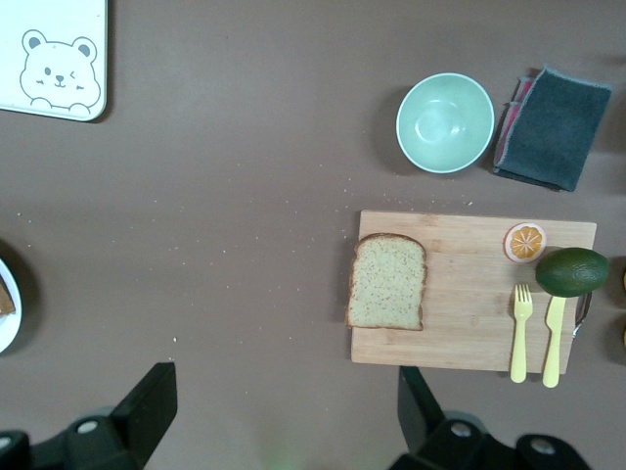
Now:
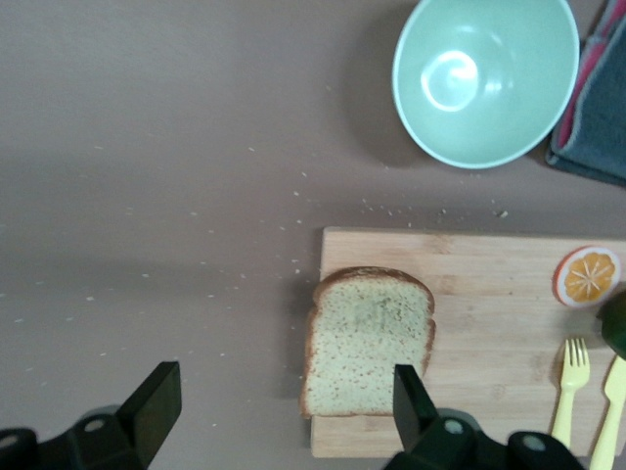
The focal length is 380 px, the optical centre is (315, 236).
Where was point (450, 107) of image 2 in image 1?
[432, 141]
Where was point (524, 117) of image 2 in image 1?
[471, 145]
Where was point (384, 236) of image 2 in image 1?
[396, 215]
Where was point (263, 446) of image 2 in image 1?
[320, 355]
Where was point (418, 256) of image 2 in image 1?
[416, 227]
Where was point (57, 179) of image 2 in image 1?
[215, 181]
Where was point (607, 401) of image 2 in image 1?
[550, 331]
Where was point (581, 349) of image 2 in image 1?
[526, 291]
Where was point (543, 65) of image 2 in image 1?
[478, 118]
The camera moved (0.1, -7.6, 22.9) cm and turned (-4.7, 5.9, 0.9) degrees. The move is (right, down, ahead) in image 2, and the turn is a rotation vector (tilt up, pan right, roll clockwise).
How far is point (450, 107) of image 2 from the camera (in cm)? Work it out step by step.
Same point in image 1: (432, 141)
Lens distortion: small
Corrected for the turn = (432, 141) rotated by (4.7, -5.9, -0.9) degrees = (391, 109)
Disparity in x = 391 - 450 = -59 px
Pixels from centre = 391 - 315 = 76 px
Depth = (focal length * move right - pixels from centre * move ahead) / disparity = (380 * 0.1 - 76 * 22.9) / (-59) = (38 - 1740.4) / (-59) = -1702.4 / (-59) = 28.9 cm
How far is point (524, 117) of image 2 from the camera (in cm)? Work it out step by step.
Same point in image 1: (471, 145)
Lens distortion: small
Corrected for the turn = (471, 145) rotated by (4.7, -5.9, -0.9) degrees = (428, 113)
Disparity in x = 428 - 524 = -96 px
Pixels from centre = 428 - 315 = 113 px
Depth = (focal length * move right - pixels from centre * move ahead) / disparity = (380 * 0.1 - 113 * 22.9) / (-96) = (38 - 2587.7) / (-96) = -2549.7 / (-96) = 26.6 cm
